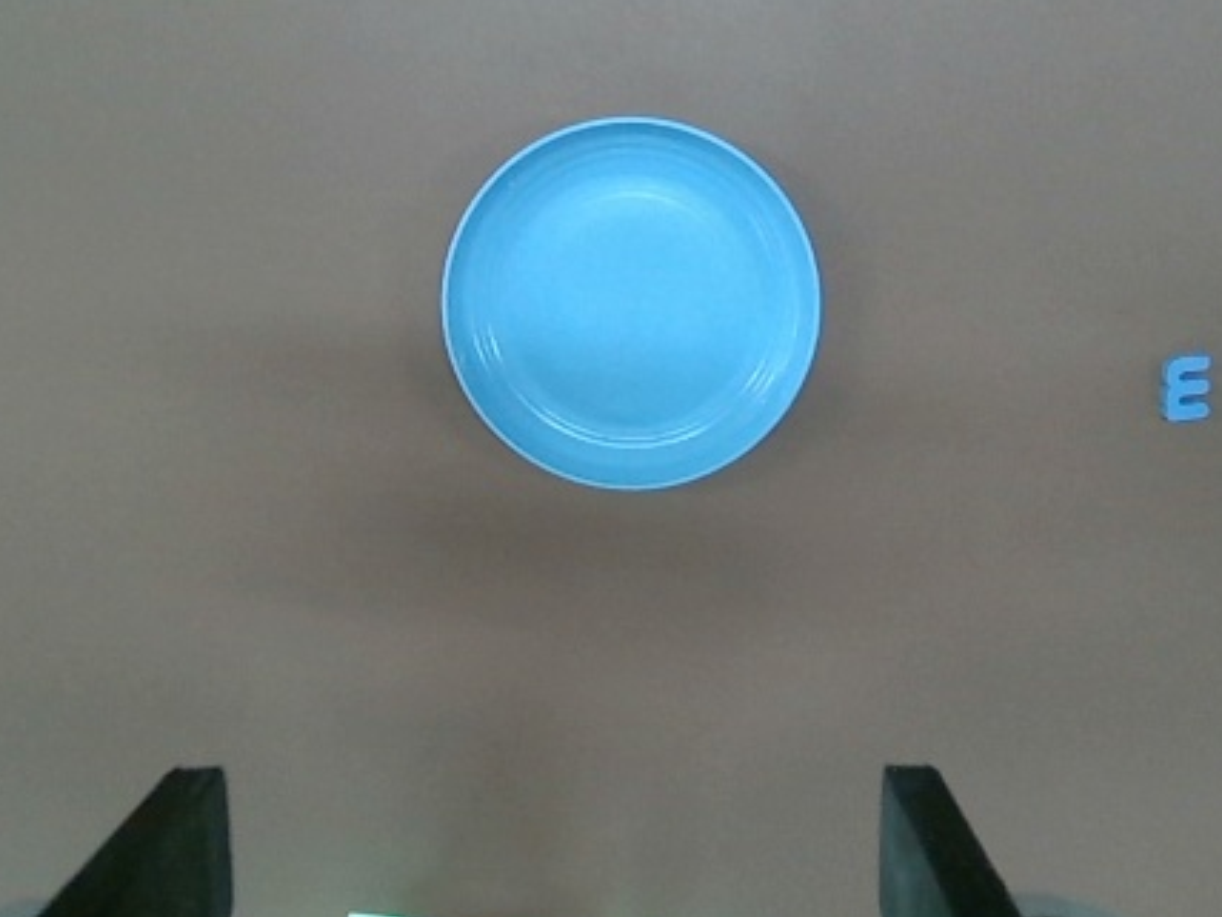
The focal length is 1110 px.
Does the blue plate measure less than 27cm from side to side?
Yes

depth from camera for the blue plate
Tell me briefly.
Depth: 59.2cm.

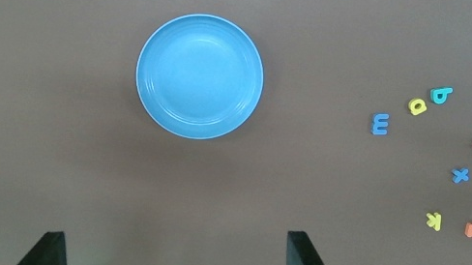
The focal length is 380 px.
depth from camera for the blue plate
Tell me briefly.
Depth: 59.7cm.

